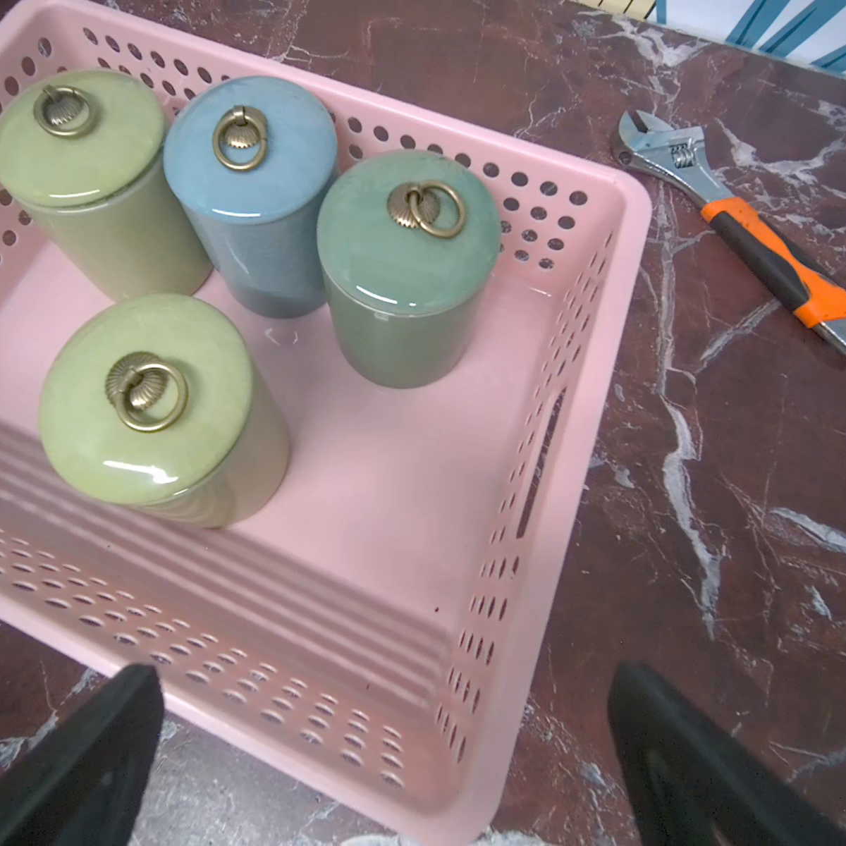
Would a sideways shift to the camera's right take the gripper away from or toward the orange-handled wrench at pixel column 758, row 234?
toward

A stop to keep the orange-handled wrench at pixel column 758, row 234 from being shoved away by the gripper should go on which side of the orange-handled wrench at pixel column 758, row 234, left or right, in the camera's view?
right

